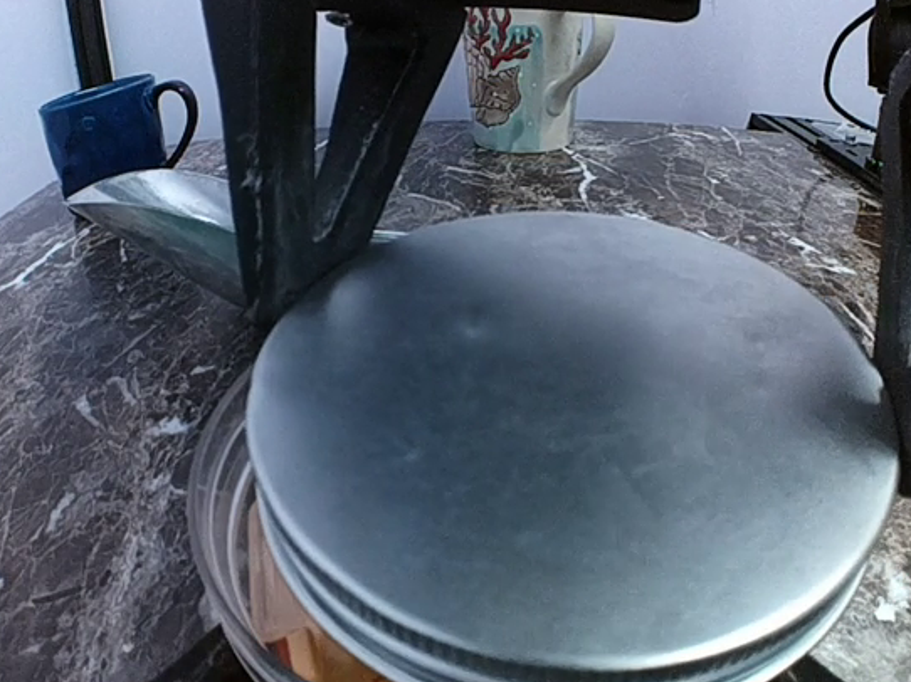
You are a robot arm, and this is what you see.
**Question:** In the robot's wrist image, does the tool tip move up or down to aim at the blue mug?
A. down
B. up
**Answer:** B

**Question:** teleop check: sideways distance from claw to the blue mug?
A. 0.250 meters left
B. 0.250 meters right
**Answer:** A

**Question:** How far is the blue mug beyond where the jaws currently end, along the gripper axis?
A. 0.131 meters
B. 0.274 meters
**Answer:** B

